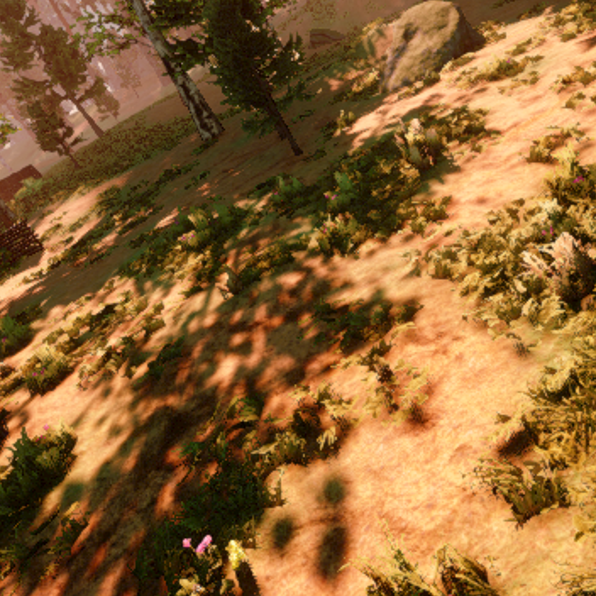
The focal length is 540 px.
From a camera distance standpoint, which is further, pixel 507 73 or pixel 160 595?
pixel 507 73

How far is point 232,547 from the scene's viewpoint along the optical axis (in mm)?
3516

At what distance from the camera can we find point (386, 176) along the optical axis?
7.74 meters

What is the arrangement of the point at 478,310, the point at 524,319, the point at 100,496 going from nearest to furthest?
the point at 524,319
the point at 478,310
the point at 100,496

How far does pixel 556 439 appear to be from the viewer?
9.81ft

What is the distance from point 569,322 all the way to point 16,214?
80.1ft

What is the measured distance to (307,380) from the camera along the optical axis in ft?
15.9

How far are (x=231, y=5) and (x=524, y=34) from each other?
6719 mm

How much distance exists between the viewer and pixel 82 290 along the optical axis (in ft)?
36.1

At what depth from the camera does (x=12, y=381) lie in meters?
8.30

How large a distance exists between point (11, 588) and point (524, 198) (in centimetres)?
538

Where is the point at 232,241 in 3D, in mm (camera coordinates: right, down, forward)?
(-1011, -976, 8928)

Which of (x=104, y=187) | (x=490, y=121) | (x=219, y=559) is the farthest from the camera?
(x=104, y=187)

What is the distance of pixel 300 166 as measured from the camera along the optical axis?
10.7 m

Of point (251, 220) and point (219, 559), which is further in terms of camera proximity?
point (251, 220)

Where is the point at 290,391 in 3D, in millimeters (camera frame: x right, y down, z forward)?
(-33, 756, 4848)

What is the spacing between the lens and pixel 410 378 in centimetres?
412

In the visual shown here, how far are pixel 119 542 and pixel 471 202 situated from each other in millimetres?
4429

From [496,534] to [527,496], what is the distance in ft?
0.78

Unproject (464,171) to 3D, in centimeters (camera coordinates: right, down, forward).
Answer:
(211, -160, 648)

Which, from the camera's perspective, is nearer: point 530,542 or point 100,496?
point 530,542

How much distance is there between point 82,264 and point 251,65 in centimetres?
628

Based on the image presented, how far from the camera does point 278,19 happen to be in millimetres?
37773
